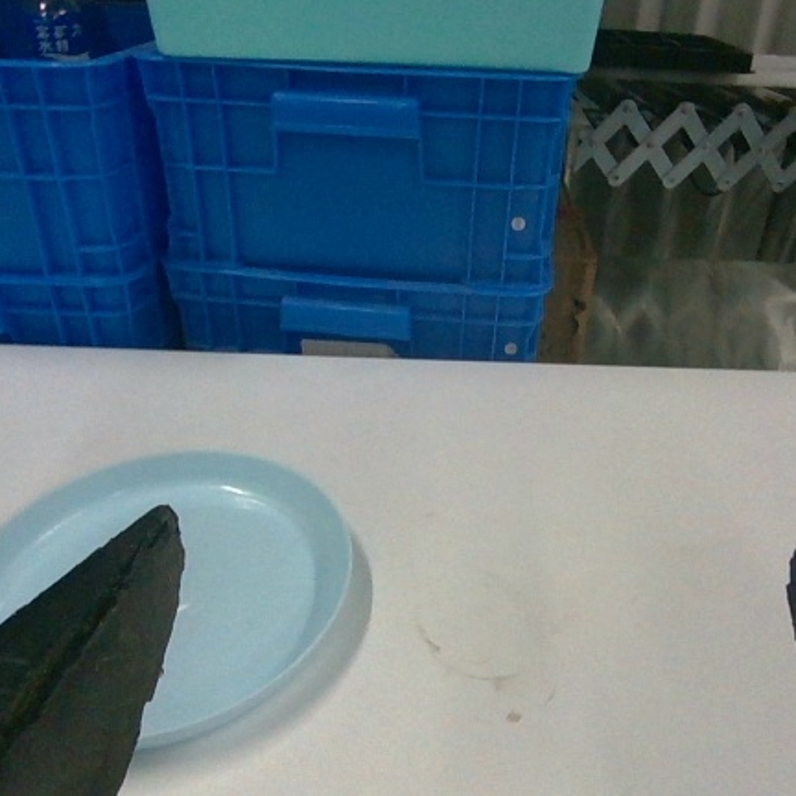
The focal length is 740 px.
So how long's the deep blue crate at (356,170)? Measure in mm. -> Maybe 300 mm.
